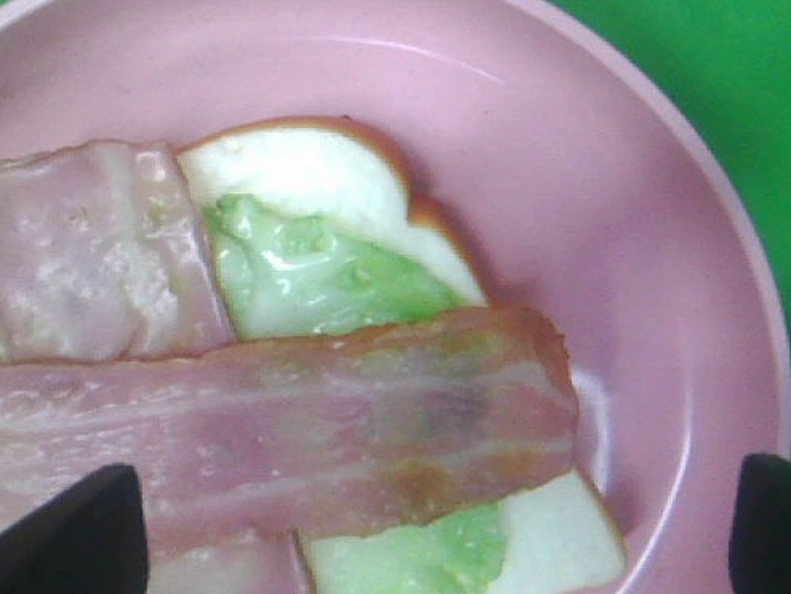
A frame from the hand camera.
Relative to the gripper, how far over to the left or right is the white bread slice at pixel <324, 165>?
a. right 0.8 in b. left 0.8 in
b. left 0.8 in
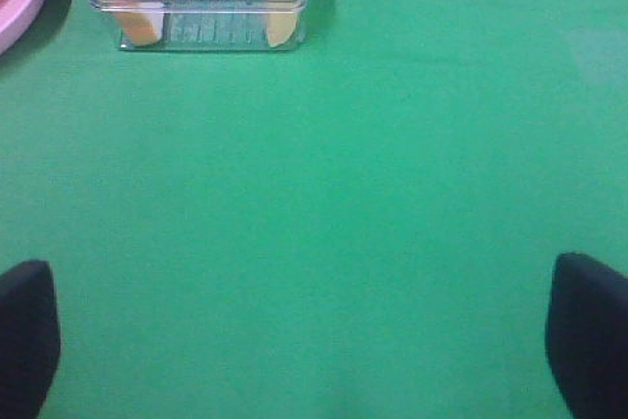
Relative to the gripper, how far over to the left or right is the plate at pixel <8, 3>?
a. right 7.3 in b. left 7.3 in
b. left 7.3 in
